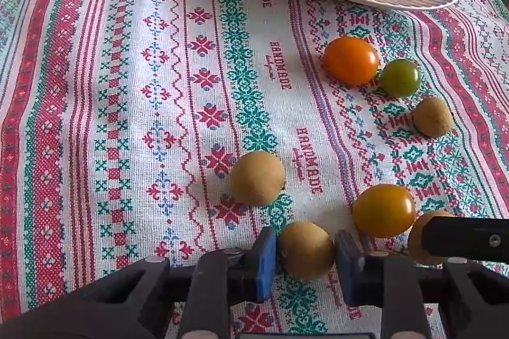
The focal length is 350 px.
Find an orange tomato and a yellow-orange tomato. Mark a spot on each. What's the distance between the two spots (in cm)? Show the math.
Orange tomato: at (350, 60), depth ≈ 21.3 cm
Yellow-orange tomato: at (384, 210), depth ≈ 16.9 cm
Gap in the image plane ≈ 8.7 cm
Depth gap = 21.3 - 16.9 = 4.4 cm
Straight-line distance = √(gap in the image plane² + depth gap²) = √(8.7² + 4.4²) = 9.7 cm
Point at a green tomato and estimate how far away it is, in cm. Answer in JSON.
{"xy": [400, 78], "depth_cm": 22.1}
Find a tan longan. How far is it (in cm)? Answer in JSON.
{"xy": [306, 260], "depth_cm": 14.6}
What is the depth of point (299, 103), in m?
0.213
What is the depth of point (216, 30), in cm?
22.4
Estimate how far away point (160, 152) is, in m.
0.173
